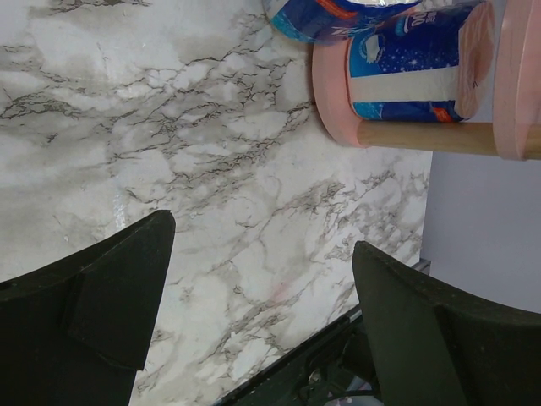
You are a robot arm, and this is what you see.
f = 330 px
**How far away from the fingertips is the marble?**
Close to 0.159 metres.

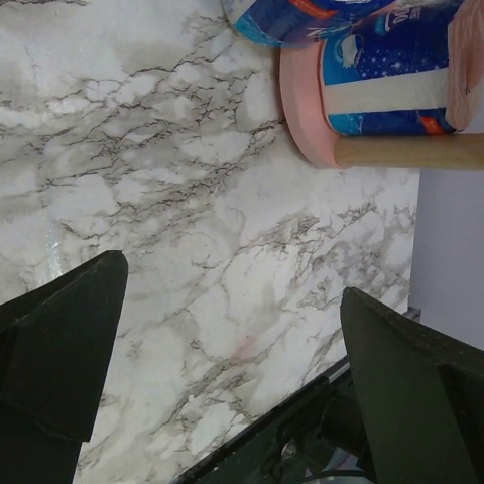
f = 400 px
**How far away from the fingertips is the roll at (x=404, y=73)?**
Close to 0.256 metres.

